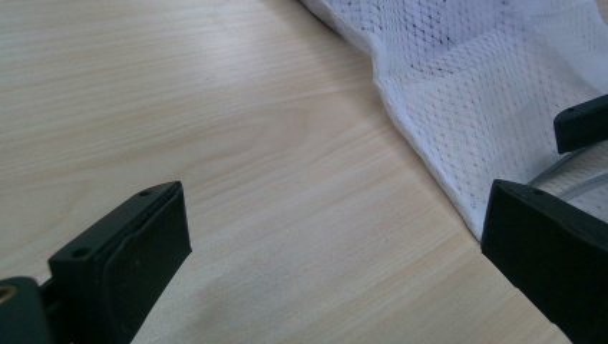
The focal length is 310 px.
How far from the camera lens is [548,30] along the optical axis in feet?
0.808

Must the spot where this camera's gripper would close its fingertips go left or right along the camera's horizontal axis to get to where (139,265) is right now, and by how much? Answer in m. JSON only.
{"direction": "left", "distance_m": 0.047}

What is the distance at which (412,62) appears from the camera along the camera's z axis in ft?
0.713

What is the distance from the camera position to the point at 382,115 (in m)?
0.207

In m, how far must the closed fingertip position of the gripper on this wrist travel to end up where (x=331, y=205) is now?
0.053

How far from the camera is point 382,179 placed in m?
0.180

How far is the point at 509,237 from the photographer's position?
7.7cm

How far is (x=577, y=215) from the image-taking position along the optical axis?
68 mm

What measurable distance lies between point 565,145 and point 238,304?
19.5 cm

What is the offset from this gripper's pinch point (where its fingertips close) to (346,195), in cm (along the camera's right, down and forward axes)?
(1.3, 0.5, 5.7)

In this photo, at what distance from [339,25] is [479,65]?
105 millimetres

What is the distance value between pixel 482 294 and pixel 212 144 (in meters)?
0.161

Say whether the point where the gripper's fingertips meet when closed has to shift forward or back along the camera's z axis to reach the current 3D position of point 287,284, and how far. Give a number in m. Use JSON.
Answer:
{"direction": "forward", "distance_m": 0.028}

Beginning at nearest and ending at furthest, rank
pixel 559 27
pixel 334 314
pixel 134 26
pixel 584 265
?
pixel 584 265
pixel 334 314
pixel 134 26
pixel 559 27

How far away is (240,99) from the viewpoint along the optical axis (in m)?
0.194

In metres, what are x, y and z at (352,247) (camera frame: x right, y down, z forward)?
(0.024, 0.037, 0.155)

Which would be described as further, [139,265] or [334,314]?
[334,314]

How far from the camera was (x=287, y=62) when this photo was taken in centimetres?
21.9

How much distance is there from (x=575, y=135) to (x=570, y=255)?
149mm

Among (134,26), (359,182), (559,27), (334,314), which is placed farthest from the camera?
(559,27)

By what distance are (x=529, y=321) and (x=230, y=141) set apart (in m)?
0.179

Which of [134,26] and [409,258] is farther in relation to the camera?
[134,26]

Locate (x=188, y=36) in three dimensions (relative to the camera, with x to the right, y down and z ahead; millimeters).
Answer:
(-80, -95, 215)

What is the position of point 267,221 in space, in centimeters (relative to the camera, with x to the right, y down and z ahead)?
(-1.8, 2.4, 15.6)

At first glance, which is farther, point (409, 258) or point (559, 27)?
point (559, 27)

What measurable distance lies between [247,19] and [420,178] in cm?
17.3

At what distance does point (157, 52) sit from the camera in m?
0.203
